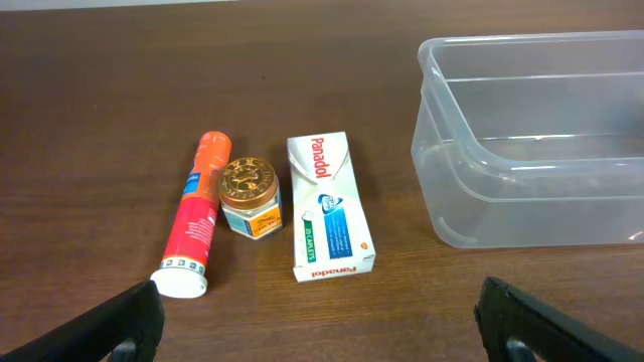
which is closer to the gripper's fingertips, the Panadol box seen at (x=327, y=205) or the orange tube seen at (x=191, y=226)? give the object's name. the Panadol box
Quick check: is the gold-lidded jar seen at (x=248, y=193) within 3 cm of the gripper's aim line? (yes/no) no
